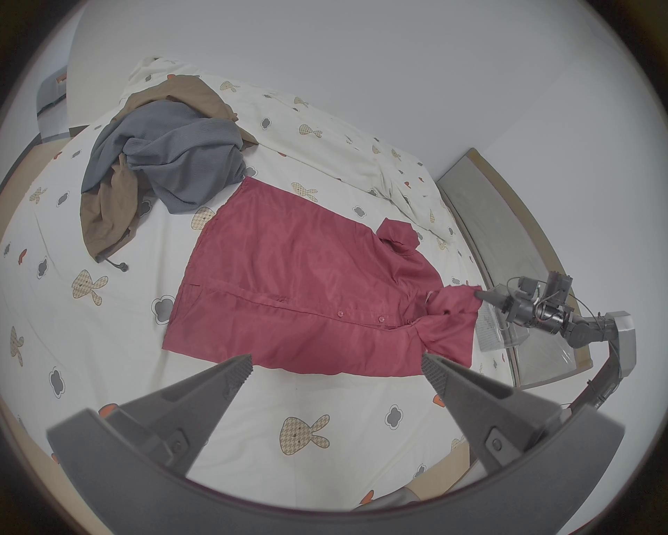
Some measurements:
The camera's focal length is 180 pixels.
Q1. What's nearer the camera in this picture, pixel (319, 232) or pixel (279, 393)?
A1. pixel (279, 393)

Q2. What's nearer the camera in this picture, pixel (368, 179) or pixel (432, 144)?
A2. pixel (368, 179)

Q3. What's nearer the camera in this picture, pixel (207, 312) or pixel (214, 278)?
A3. pixel (207, 312)

